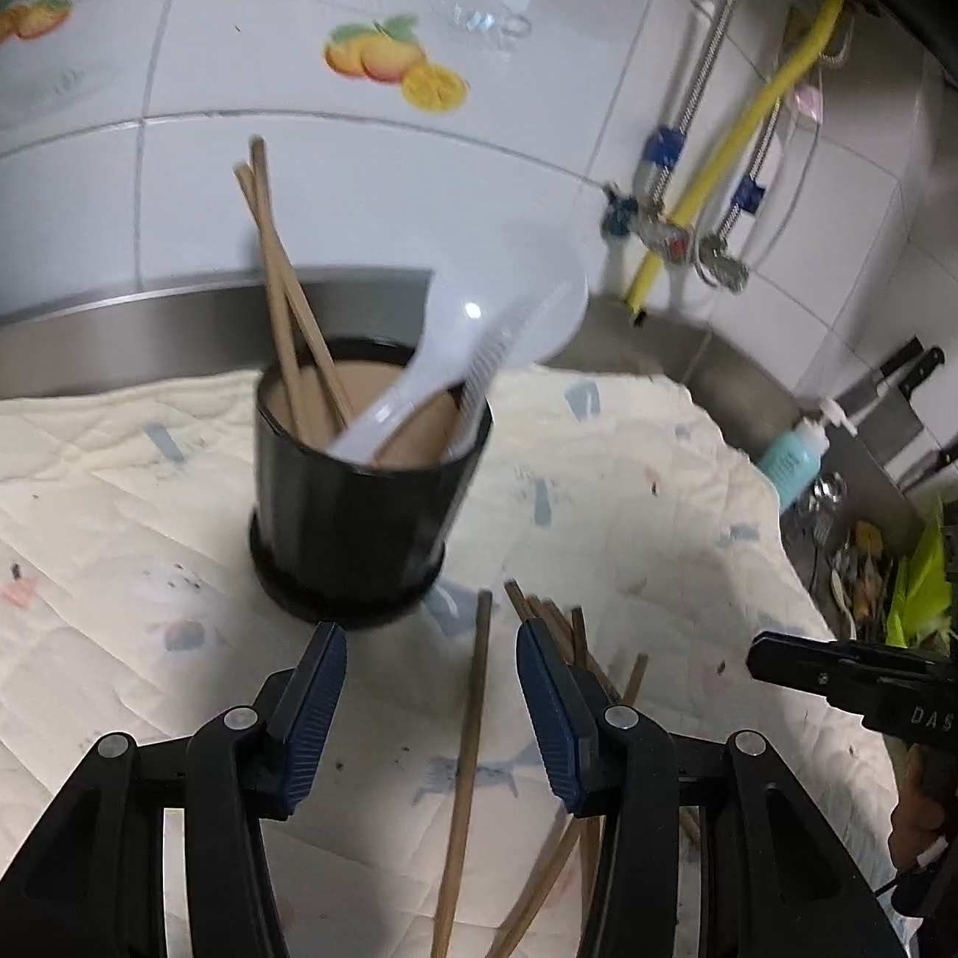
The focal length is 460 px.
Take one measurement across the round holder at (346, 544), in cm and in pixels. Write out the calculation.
True span ≈ 8.9 cm
Edges: (256, 484), (450, 526)
Span in pixels = √((450 - 256)² + (526 - 484)²) = 198 px
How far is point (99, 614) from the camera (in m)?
0.190
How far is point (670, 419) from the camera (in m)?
0.469
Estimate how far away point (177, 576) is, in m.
0.220
